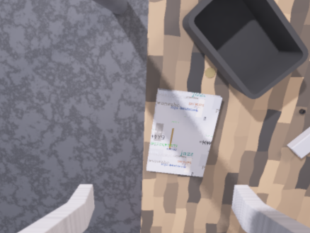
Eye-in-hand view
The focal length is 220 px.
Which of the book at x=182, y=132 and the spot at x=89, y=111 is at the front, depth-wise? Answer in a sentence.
From the camera's viewpoint, the closer of the book at x=182, y=132 and the spot at x=89, y=111 is the book at x=182, y=132.
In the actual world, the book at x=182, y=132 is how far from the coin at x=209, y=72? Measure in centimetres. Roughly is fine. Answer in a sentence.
The distance from the book at x=182, y=132 to the coin at x=209, y=72 is 13 cm.
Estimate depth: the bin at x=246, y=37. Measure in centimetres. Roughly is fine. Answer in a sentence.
The camera sees the bin at x=246, y=37 at a depth of 40 cm.
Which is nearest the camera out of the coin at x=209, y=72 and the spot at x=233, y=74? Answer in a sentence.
Between the coin at x=209, y=72 and the spot at x=233, y=74, the one more in the foreground is the spot at x=233, y=74.
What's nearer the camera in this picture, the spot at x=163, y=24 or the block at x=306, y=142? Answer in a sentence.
Checking the spot at x=163, y=24 against the block at x=306, y=142, the one with less depth is the spot at x=163, y=24.
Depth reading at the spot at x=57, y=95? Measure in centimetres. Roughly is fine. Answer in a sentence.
The camera sees the spot at x=57, y=95 at a depth of 124 cm.
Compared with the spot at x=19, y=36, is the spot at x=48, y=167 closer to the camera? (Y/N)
N
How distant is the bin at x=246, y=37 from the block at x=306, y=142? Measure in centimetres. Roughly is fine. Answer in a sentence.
Taking depth into account, the block at x=306, y=142 and the bin at x=246, y=37 are 24 cm apart.
